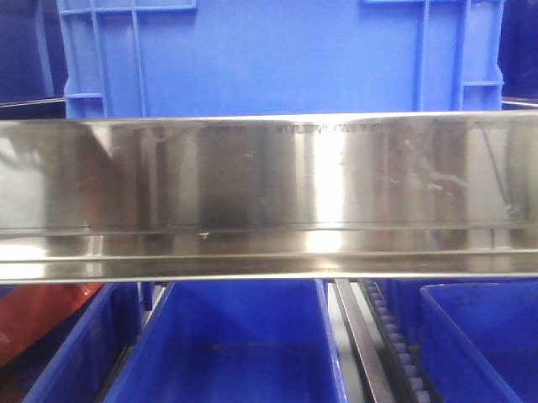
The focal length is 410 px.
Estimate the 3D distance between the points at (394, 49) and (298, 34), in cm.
6.8
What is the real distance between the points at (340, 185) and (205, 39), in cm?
14.1
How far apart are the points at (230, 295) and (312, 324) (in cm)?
19.0
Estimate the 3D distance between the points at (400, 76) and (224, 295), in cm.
70.1
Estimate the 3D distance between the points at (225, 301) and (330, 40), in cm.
71.6
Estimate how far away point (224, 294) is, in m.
0.900
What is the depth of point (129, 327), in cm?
94.0
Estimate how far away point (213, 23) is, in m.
0.284
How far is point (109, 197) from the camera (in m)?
0.246
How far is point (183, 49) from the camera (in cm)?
28.9
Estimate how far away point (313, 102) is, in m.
0.295
